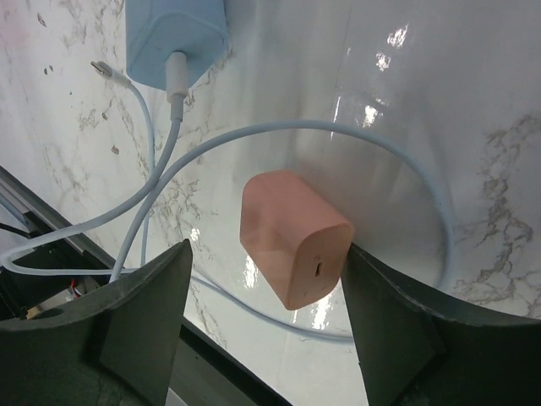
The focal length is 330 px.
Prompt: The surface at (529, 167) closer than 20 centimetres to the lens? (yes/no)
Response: Yes.

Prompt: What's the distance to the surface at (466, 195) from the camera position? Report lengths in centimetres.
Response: 11.1 centimetres.

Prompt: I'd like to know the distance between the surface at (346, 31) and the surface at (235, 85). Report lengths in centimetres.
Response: 5.8 centimetres.

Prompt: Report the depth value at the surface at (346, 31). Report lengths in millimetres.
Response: 113 millimetres.

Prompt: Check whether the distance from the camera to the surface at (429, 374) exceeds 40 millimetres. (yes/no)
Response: Yes.

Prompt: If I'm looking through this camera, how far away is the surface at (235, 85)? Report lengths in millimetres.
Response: 152 millimetres.

